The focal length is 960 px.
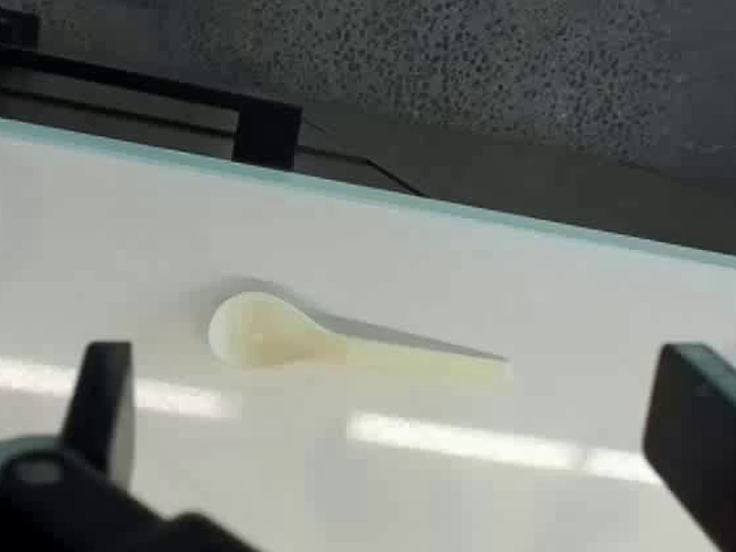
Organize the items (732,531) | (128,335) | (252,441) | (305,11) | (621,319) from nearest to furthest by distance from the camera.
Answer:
(732,531) → (128,335) → (252,441) → (621,319) → (305,11)

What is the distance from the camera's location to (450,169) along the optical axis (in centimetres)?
138.0

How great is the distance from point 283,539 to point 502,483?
11.2 cm

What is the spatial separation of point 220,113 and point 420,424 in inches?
8.11

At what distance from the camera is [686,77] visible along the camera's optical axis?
143.0cm

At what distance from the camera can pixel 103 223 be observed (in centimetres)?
40.1

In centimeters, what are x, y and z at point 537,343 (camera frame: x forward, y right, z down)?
(47.0, 7.8, 3.2)

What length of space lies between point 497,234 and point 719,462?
304 millimetres

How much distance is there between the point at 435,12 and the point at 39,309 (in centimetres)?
100.5

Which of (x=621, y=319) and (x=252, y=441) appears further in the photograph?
(x=621, y=319)

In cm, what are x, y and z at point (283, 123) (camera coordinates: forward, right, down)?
(53.1, -4.8, -8.4)

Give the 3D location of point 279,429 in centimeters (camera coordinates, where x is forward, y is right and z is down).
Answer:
(45.0, -4.2, 7.2)

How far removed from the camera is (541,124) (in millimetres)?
1397

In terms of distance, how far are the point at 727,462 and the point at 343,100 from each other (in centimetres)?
120.1

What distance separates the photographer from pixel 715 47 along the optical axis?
1.428 m

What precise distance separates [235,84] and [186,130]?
76.4cm

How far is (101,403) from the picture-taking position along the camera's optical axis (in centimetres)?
13.1

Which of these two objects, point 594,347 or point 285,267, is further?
point 594,347

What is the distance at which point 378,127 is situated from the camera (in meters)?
1.337

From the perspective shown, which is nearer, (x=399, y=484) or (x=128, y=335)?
(x=128, y=335)

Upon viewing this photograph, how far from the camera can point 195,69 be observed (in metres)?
1.251

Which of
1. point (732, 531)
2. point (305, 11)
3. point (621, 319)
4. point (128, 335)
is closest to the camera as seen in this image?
point (732, 531)

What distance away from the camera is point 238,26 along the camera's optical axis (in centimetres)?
125.0
